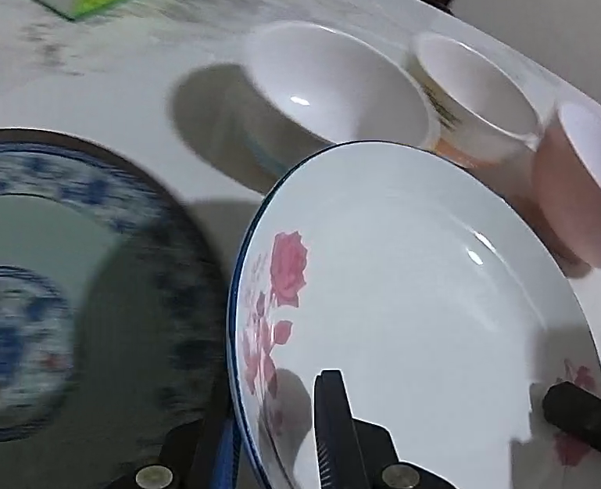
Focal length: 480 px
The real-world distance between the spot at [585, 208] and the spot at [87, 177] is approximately 30.3 centimetres.
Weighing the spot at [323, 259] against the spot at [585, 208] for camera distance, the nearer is the spot at [323, 259].
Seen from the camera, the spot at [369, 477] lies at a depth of 7.9 centimetres.
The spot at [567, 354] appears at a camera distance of 18.9 centimetres.
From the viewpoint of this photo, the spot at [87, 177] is 20.5 centimetres away.
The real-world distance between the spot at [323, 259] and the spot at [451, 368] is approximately 7.0 centimetres.
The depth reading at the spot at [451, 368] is 17.9 centimetres.
